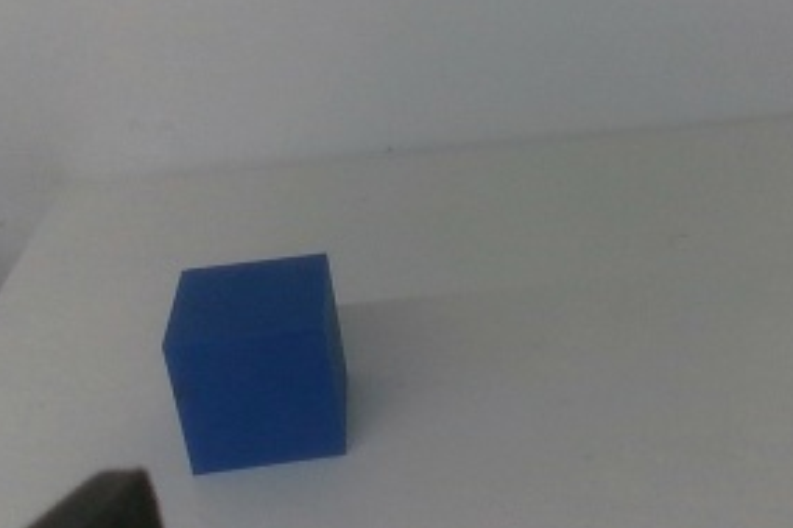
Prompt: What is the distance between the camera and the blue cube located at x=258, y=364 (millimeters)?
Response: ~401 mm

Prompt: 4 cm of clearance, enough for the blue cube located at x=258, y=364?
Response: Nope

